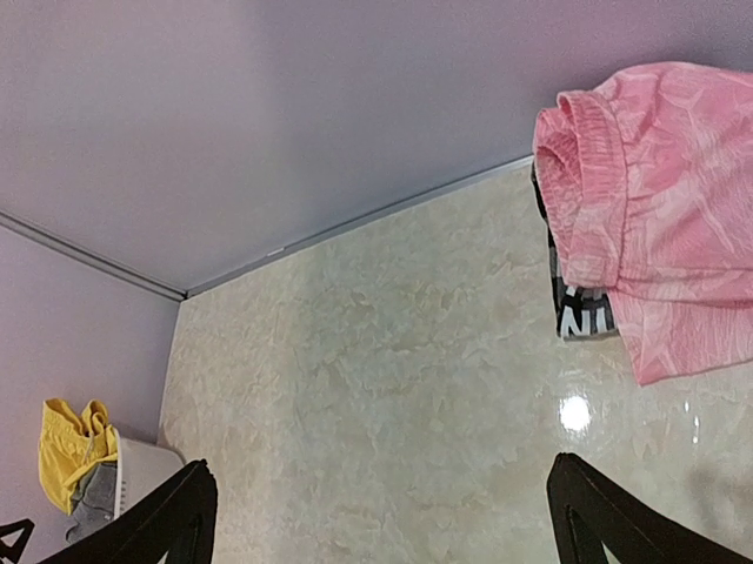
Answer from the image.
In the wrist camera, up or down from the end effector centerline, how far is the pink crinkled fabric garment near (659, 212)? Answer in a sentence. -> Looking through the wrist camera, the vertical separation between the gripper's forward line and the pink crinkled fabric garment near (659, 212) is 33 mm up.
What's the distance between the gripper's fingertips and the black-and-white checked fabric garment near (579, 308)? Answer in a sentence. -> Measured from the fingertips, the black-and-white checked fabric garment near (579, 308) is 271 mm away.
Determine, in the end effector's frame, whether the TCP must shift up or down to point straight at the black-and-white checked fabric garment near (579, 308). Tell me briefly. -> You'd move down.
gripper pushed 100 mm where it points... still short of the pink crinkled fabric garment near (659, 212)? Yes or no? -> Yes
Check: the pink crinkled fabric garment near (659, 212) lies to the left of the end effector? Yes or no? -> No
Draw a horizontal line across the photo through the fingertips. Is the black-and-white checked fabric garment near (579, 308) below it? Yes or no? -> No.
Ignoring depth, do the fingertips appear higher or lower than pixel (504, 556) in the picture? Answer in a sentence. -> In the picture, the fingertips appear higher than pixel (504, 556).
